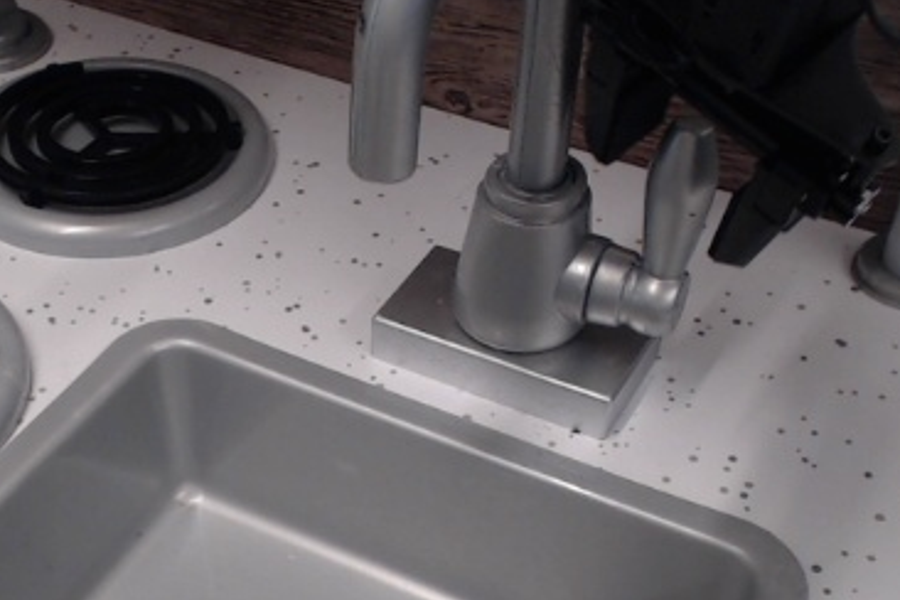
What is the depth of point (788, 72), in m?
0.40
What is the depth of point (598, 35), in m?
0.42
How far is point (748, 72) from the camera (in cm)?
39.1
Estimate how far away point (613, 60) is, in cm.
42.6
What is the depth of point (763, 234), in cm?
42.2
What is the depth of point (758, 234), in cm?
42.3
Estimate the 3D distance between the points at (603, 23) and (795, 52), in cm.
5.7
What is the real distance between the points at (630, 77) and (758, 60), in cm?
5.1
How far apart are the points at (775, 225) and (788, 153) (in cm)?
2.1
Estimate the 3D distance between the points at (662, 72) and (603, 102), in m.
0.02
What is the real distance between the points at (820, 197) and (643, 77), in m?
0.07
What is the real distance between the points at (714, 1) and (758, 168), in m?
0.05
